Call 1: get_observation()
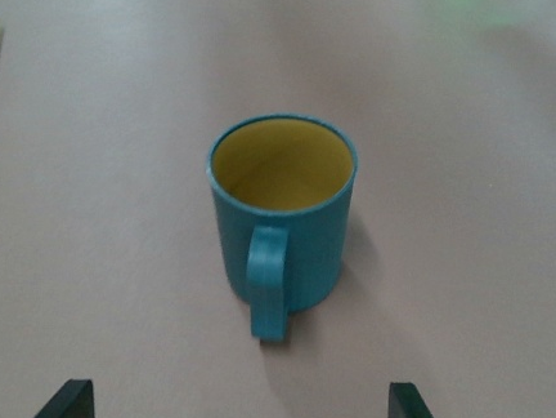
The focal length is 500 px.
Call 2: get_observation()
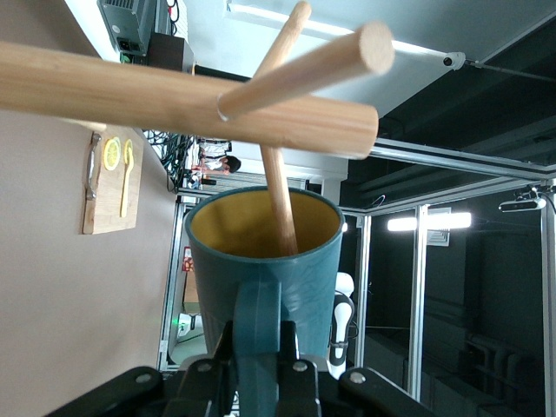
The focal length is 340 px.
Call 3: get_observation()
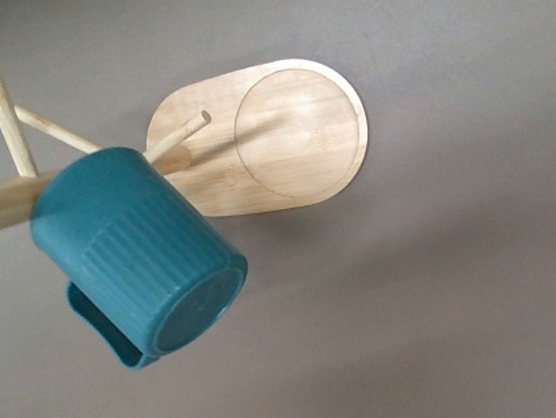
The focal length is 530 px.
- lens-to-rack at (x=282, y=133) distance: 0.506 m
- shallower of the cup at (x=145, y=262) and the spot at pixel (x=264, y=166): the cup at (x=145, y=262)
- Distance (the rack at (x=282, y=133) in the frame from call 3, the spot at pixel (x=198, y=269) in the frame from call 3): 0.258 m
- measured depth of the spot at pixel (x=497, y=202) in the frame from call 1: 0.368 m
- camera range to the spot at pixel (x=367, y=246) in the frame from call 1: 0.340 m
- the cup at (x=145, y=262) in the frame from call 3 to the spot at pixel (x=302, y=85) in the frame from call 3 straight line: 0.275 m
